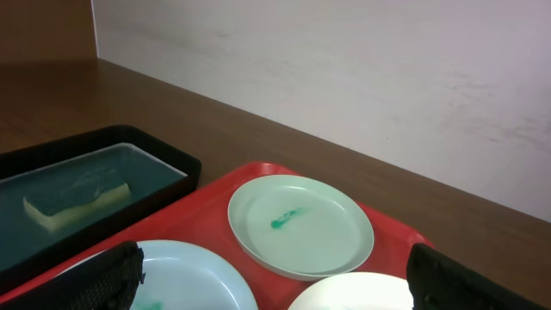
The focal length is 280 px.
Would shifting the gripper to the left, as the camera sees it, shrink its sideways misalignment with the sponge? -> yes
To close up the packing gap between the gripper and the sponge, which direction should the sponge be pushed, as seen from the camera, right or left? -> right
Does dragging the red tray located at <190, 222> leftward take it away from the middle of the image? -> yes
Turning the picture 90 degrees anticlockwise into portrait, which half would hold the red tray located at <190, 222>, the bottom or top? -> bottom
